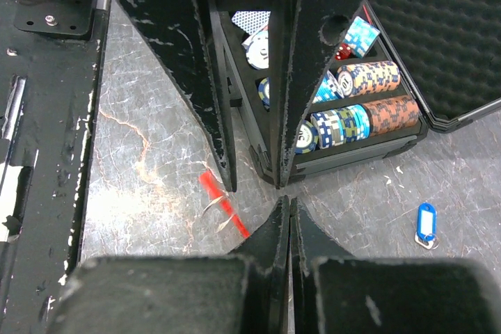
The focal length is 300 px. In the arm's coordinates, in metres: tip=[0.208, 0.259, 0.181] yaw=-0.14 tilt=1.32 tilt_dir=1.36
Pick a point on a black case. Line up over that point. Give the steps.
Black case: at (410, 143)
Where the gripper would land: (246, 252)
Error right in the picture: about 0.181 m
Error up in the picture: about 0.127 m
Picture right, in the arm's axes = (cos(yaw), sin(yaw)) = (cos(-0.14), sin(-0.14)) = (0.990, -0.140)
Picture up, in the arm's axes = (-sin(yaw), cos(yaw)) = (0.140, 0.990)
Move = error right * picture right + error up * picture up = 0.181 * (0.990, -0.140) + 0.127 * (0.140, 0.990) = (0.197, 0.100) m
Goal = tip + move = (0.208, 0.259) + (0.197, 0.100) = (0.405, 0.359) m
Length of the move = sqrt(0.197^2 + 0.100^2) = 0.221 m
Lined up to begin with (within 0.02 m)? 0.221 >= 0.02, so no
